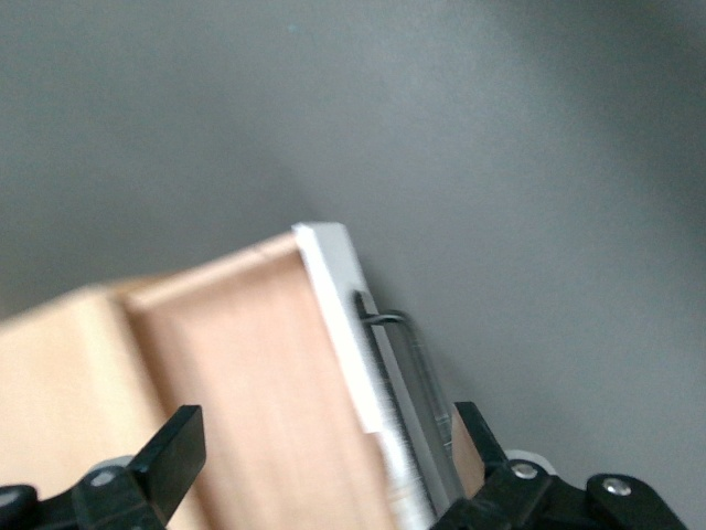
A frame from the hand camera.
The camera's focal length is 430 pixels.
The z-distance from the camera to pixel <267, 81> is 0.47 m.
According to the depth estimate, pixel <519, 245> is 0.42 m from the camera.
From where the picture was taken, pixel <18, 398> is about 0.34 m away.
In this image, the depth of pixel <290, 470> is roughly 0.37 m.
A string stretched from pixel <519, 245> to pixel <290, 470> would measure 0.30 m.
